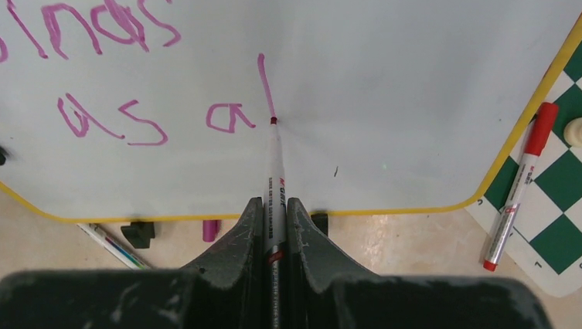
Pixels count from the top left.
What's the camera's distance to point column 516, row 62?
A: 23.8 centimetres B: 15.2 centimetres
B: 15.2 centimetres
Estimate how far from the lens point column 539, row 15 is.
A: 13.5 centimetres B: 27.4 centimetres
A: 13.5 centimetres
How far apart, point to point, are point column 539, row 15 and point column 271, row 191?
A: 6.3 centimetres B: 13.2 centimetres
B: 13.2 centimetres
